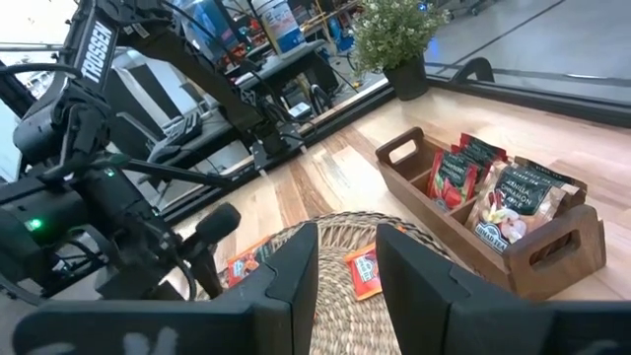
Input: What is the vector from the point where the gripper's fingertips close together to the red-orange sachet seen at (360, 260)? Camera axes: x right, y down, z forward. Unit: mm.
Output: (36, 71, 243)
